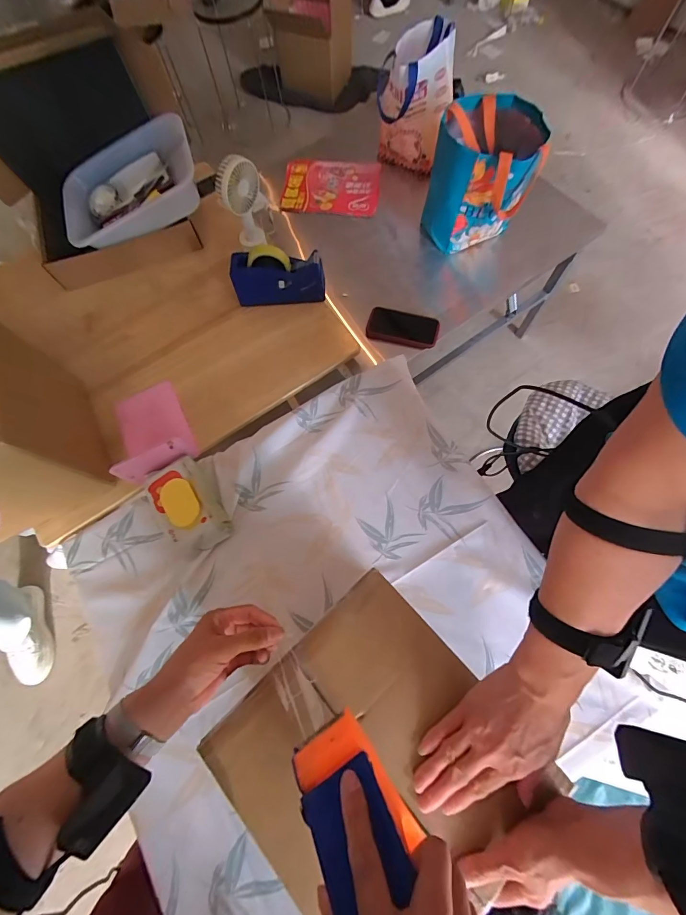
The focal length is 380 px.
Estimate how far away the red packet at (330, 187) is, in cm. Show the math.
Opposite edges: (283, 186), (380, 190)
True span parallel to the image plane ≈ 28.3 cm
Span in pixels = √((380 - 283)² + (190 - 186)²) = 97 px
Depth = focal length × true span / span in pixels = 380 × 28.3 / 97 = 110.9 cm
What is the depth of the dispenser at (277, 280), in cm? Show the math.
Opposite edges: (230, 278), (324, 273)
True span parallel to the image plane ≈ 21.1 cm
Span in pixels = √((324 - 230)² + (278 - 273)²) = 94 px
Depth = focal length × true span / span in pixels = 380 × 21.1 / 94 = 85.3 cm
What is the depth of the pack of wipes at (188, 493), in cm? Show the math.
Opposite edges: (179, 458), (206, 551)
True span parallel to the image plane ≈ 18.1 cm
Span in pixels = √((206 - 179)² + (551 - 458)²) = 97 px
Depth = focal length × true span / span in pixels = 380 × 18.1 / 97 = 70.9 cm
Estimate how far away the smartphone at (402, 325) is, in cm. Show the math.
Opposite edges: (367, 322), (438, 336)
True span parallel to the image plane ≈ 17.5 cm
Span in pixels = √((438 - 367)² + (336 - 322)²) = 72 px
Depth = focal length × true span / span in pixels = 380 × 17.5 / 72 = 92.4 cm
